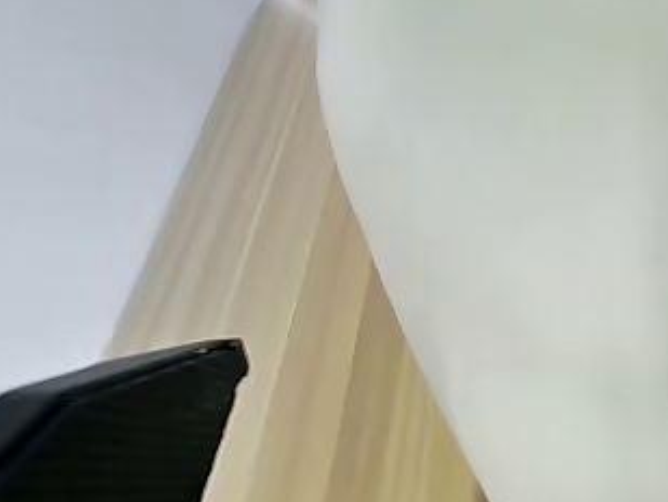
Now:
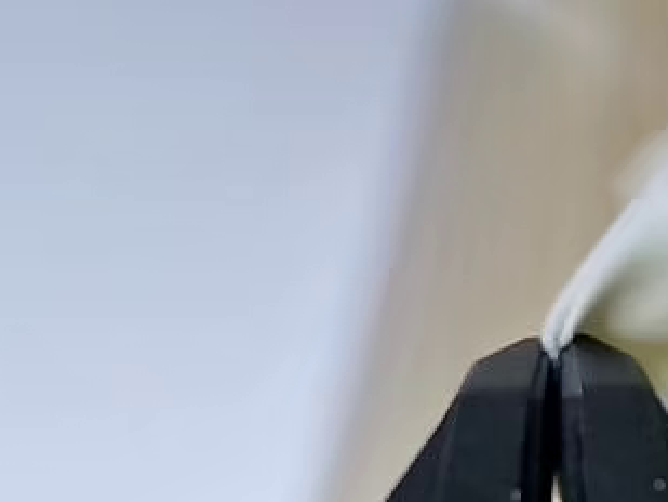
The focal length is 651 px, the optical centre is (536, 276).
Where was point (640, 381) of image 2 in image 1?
on the gripper
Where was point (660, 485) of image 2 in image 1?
on the gripper
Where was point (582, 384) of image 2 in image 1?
on the gripper
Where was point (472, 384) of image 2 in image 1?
on the gripper
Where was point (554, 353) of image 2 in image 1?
on the gripper
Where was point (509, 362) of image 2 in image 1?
on the gripper
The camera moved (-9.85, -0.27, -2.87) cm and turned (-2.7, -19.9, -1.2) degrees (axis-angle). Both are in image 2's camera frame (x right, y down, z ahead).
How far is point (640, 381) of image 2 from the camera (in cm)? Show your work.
In image 1: it moves with the camera, so can't triangulate
Depth ≈ 7.9 cm
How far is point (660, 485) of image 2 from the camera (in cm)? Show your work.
In image 1: it moves with the camera, so can't triangulate
Depth ≈ 6.4 cm
